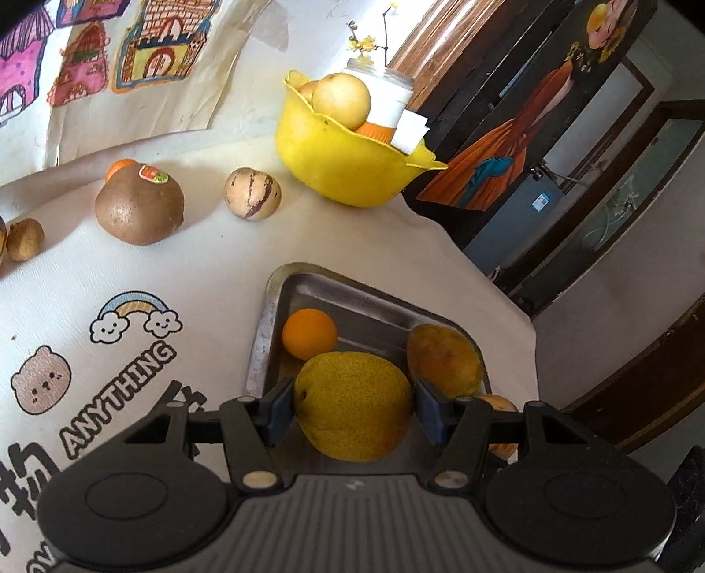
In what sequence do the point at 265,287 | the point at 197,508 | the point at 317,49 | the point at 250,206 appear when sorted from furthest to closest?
the point at 317,49 > the point at 250,206 > the point at 265,287 > the point at 197,508

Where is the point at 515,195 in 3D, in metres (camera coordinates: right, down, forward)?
(0.798, -0.543, 1.415)

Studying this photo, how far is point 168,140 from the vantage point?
242 mm

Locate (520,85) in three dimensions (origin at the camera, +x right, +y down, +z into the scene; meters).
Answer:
(0.400, -0.532, 0.582)

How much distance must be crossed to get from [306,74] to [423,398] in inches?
16.24

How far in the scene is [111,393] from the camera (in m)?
0.126

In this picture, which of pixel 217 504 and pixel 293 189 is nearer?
pixel 217 504

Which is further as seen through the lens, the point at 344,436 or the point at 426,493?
the point at 344,436

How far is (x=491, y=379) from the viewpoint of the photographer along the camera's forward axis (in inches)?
12.17

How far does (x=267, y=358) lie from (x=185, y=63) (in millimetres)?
244

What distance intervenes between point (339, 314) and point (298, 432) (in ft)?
0.341

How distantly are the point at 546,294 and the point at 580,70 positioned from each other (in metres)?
1.459

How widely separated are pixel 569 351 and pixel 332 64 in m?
1.278

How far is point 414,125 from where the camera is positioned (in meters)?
0.357

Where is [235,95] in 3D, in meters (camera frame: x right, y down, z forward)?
(-0.128, -0.224, 0.281)

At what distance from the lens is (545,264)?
2019mm

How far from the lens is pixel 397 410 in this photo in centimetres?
12.6

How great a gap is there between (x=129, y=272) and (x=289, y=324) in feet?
0.366

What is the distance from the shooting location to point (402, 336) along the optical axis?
27.2 centimetres

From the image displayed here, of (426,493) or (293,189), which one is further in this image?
(293,189)

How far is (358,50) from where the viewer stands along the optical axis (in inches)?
11.99

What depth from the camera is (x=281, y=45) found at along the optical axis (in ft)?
0.880

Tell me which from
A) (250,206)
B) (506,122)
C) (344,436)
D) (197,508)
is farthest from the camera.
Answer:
(506,122)
